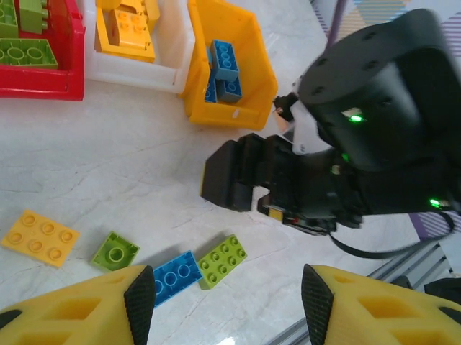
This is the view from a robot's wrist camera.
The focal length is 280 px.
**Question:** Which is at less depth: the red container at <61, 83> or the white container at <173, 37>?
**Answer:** The red container is closer.

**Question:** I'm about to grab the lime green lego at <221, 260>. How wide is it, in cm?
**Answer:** That'd be about 3.1 centimeters.

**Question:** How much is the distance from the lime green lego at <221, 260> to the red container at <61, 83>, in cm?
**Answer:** Estimated: 24.3 centimeters.

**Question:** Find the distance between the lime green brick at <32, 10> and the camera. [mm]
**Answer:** Estimated at 286 millimeters.

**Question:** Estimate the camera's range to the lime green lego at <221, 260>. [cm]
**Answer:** 31.5 centimeters or so.

